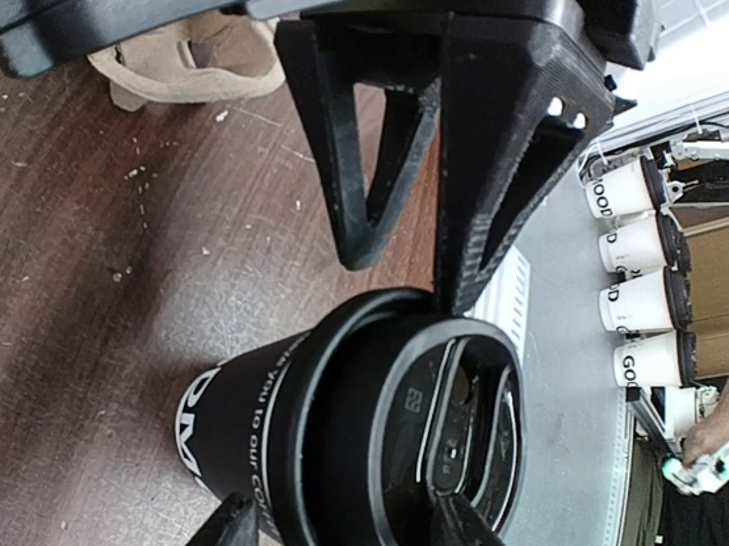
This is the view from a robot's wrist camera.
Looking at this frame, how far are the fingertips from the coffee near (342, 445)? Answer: The fingertips are 23 millimeters from the coffee near (342, 445).
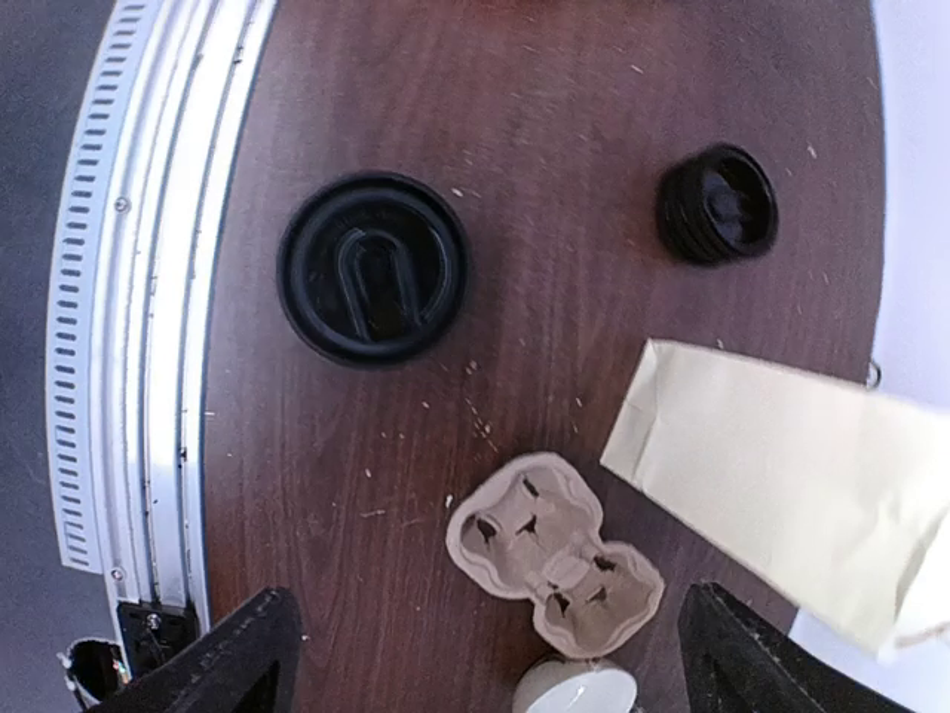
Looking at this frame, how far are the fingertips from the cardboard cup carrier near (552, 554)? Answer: The fingertips are 285 millimeters from the cardboard cup carrier near (552, 554).
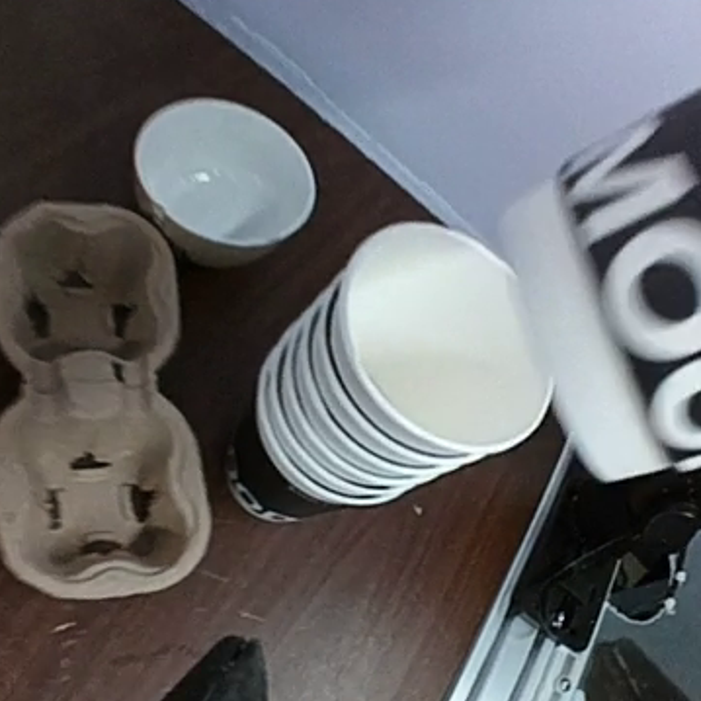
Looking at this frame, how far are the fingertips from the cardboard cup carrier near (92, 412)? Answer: The fingertips are 262 millimeters from the cardboard cup carrier near (92, 412).
